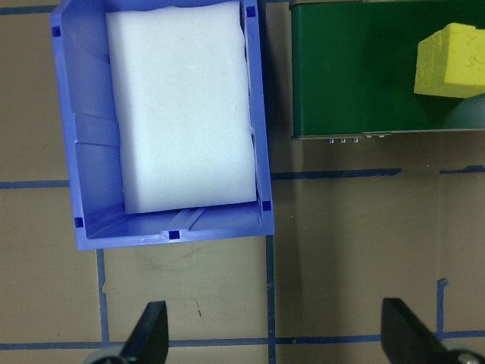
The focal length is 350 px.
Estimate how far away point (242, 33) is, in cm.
44.4
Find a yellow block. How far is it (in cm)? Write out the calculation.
Pixel: (450, 64)
Opposite edges: (449, 24), (449, 96)
Size in pixels = 96 - 24 = 72 px
Real size ≈ 7.7 cm
Depth = focal length · real size / size in pixels = 350 · 7.7 / 72 = 37.4 cm
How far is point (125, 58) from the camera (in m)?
0.449
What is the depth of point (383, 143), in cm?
48.2
